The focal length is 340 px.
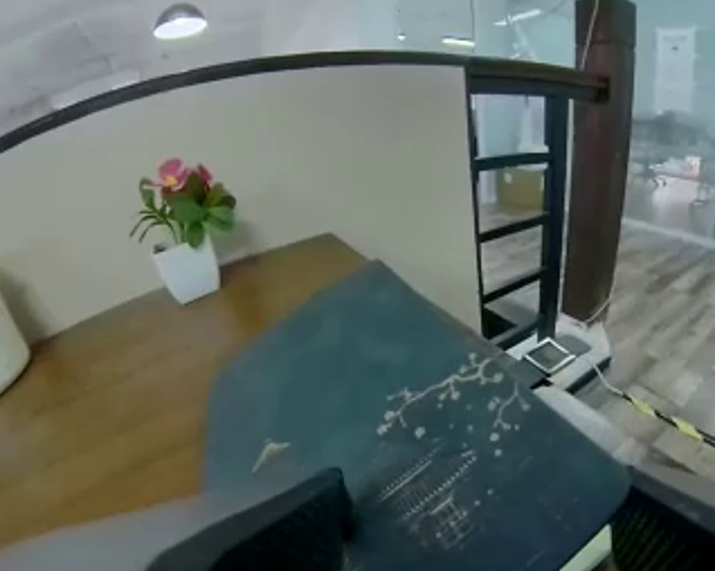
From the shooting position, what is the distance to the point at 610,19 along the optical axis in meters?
0.64

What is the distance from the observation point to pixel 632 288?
1434 millimetres

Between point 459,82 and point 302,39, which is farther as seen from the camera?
point 302,39

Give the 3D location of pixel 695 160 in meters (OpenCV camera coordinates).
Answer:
(2.389, -1.030, 1.604)

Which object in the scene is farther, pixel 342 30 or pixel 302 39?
pixel 302 39

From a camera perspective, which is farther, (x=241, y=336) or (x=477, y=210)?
(x=477, y=210)

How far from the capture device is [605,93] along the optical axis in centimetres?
73.0

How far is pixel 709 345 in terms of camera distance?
3.005 feet

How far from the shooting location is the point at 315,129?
0.50m

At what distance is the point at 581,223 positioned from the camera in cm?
94.1

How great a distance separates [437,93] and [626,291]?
161.3cm

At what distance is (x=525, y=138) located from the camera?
795mm

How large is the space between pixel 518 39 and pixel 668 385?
376.0 cm

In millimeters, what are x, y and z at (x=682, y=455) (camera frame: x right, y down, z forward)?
(929, 525, 622)

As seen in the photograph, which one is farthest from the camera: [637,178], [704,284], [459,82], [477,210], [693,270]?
[637,178]

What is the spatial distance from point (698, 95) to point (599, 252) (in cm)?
205.1

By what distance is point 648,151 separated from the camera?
6.424ft

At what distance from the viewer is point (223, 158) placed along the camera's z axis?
47.7 centimetres

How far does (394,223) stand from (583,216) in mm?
748

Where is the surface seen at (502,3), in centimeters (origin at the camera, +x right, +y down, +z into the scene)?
(128.6, -311.7, 286.7)

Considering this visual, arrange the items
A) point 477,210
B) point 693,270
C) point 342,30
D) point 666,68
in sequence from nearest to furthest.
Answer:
point 477,210 → point 693,270 → point 666,68 → point 342,30

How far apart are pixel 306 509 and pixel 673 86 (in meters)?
3.12

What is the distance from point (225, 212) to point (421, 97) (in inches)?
14.27
